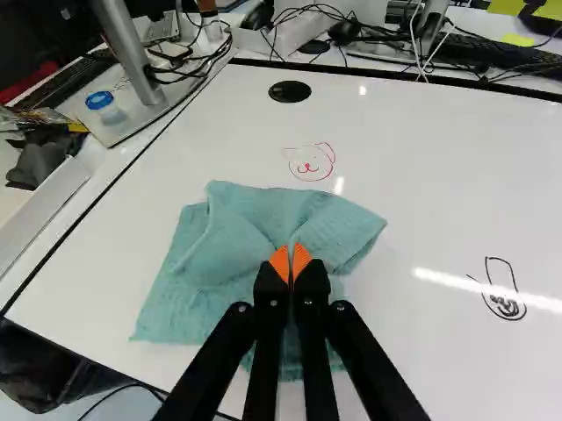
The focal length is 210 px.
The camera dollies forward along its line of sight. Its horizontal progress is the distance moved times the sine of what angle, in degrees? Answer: 35
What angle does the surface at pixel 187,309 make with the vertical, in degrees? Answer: 81
